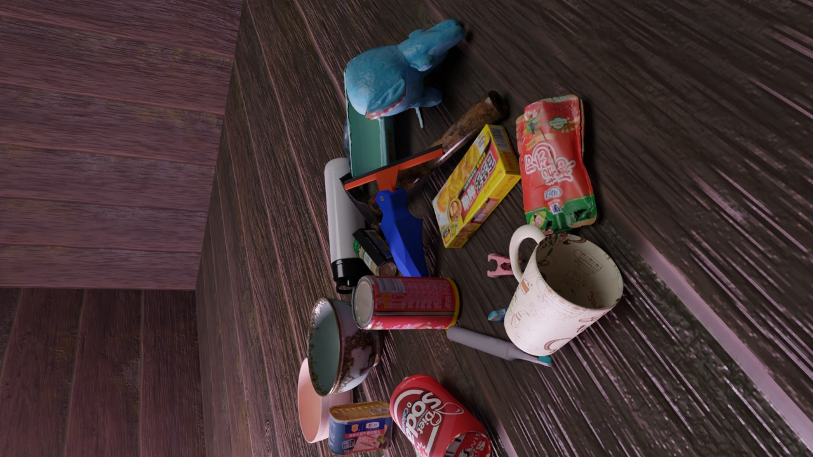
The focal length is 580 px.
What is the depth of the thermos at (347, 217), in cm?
105.1
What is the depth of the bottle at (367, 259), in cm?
94.4
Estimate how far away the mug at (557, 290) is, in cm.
53.8
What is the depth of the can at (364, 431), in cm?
88.2
